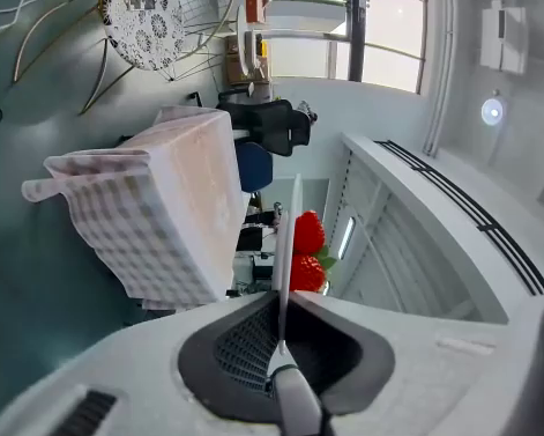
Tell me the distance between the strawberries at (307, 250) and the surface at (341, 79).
They're about 4.52 m apart.
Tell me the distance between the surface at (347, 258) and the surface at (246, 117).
They're about 3.58 m apart.
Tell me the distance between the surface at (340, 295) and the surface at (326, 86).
They're about 5.44 m apart.
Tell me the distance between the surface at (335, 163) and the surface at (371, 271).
They're about 2.72 m apart.
